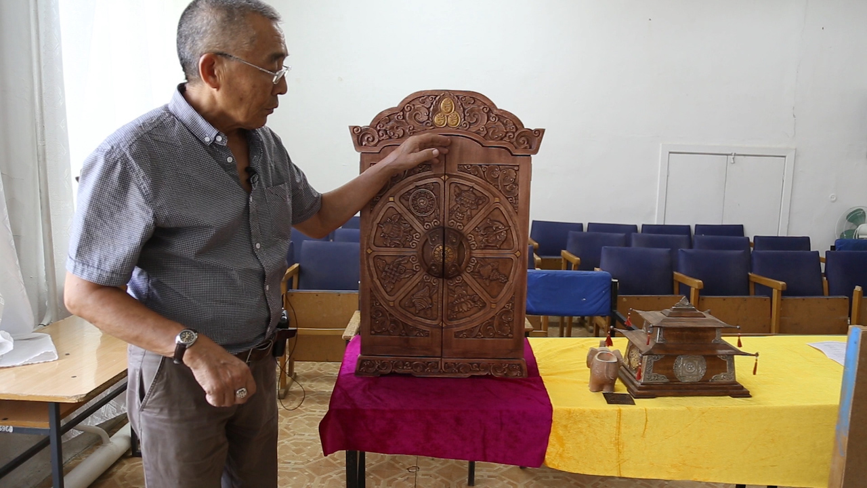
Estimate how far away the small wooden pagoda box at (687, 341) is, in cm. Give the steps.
Endpoints: (623, 355), (758, 355)
Physical size ≈ 38.5 cm
Size in pixels = 758 - 623 = 135 px
Focal length ≈ 530 px
Depth = focal length * physical size / size in pixels = 530 * 38.5 / 135 = 151.1 cm
